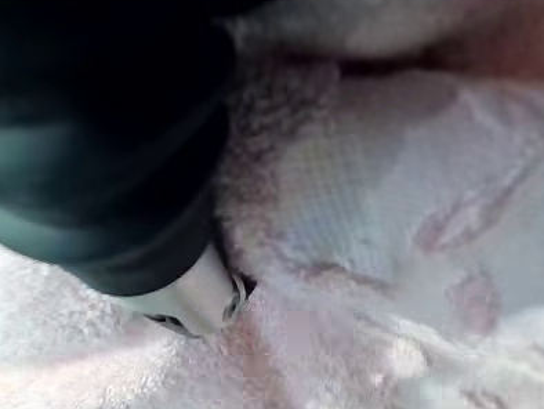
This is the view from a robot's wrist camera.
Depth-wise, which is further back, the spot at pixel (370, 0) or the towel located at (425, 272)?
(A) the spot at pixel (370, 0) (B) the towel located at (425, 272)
B

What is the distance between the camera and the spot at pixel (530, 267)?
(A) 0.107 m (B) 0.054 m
A

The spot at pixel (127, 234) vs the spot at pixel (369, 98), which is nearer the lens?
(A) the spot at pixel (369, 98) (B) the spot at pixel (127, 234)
B

